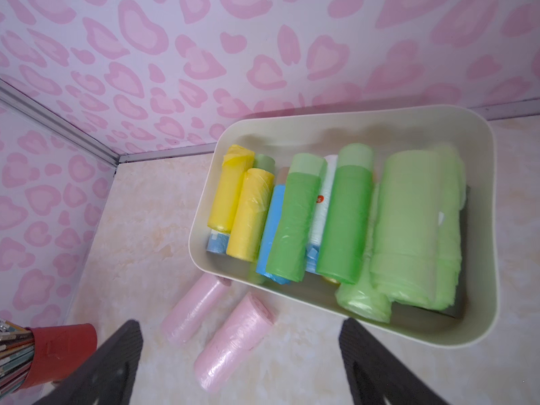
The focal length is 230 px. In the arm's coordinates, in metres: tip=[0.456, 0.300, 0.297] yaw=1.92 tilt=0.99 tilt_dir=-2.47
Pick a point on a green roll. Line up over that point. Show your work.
Green roll: at (346, 225)
Spot straight below the gripper: (324, 326)
Offset right in the picture ≈ 0.052 m
Offset up in the picture ≈ 0.092 m
Picture right, in the arm's axes = (cos(yaw), sin(yaw)) = (cos(1.92), sin(1.92)) = (-0.342, 0.940)
Picture up, in the arm's axes = (-sin(yaw), cos(yaw)) = (-0.940, -0.342)
Move = offset right · picture right + offset up · picture up = 0.052 · (-0.342, 0.940) + 0.092 · (-0.940, -0.342) = (-0.104, 0.017) m
Target = tip + move = (0.456, 0.300) + (-0.104, 0.017) = (0.352, 0.317) m
Length of the move = √((-0.104)² + 0.017²) = 0.105 m
Lined up to begin with (within 0.02 m)? 0.105 ≥ 0.02, so no
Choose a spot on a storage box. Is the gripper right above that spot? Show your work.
Storage box: at (393, 131)
Spot straight below the gripper: (324, 326)
Offset right in the picture ≈ 0.138 m
Offset up in the picture ≈ 0.234 m
Picture right, in the arm's axes = (cos(yaw), sin(yaw)) = (cos(1.92), sin(1.92)) = (-0.342, 0.940)
Picture up, in the arm's axes = (-sin(yaw), cos(yaw)) = (-0.940, -0.342)
Move = offset right · picture right + offset up · picture up = 0.138 · (-0.342, 0.940) + 0.234 · (-0.940, -0.342) = (-0.267, 0.050) m
Target = tip + move = (0.456, 0.300) + (-0.267, 0.050) = (0.189, 0.350) m
Length of the move = √((-0.267)² + 0.050²) = 0.272 m
Lined up (within 0.02 m)? 0.272 ≥ 0.02, so no
